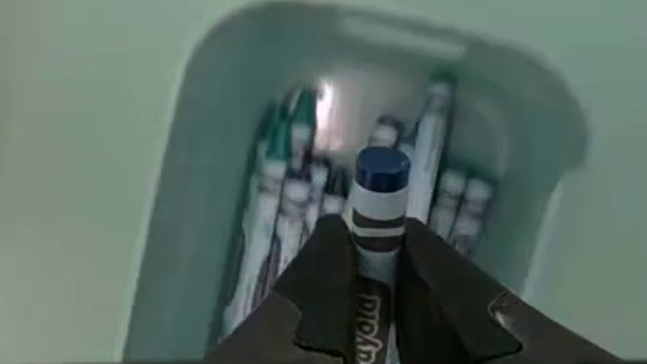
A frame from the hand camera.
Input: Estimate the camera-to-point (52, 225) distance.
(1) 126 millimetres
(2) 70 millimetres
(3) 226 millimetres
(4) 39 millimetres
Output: (3)
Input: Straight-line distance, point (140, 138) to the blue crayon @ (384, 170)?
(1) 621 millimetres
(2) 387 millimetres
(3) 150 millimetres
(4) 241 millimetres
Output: (3)
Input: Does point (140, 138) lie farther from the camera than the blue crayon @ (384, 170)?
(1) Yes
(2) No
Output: (1)
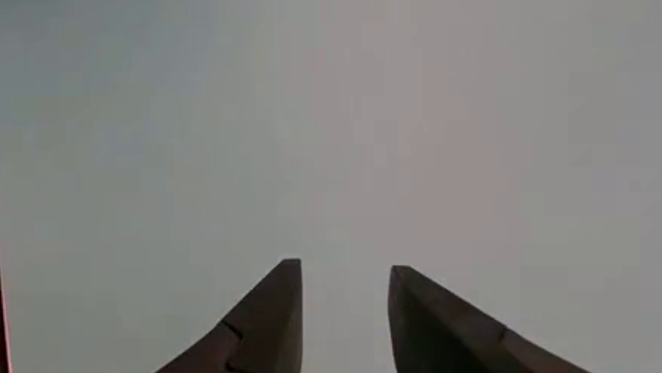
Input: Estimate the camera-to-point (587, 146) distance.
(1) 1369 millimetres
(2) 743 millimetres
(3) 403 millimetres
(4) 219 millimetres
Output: (4)
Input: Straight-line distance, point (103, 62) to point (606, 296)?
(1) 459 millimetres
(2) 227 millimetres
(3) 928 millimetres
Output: (2)
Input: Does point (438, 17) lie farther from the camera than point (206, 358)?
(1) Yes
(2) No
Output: (1)
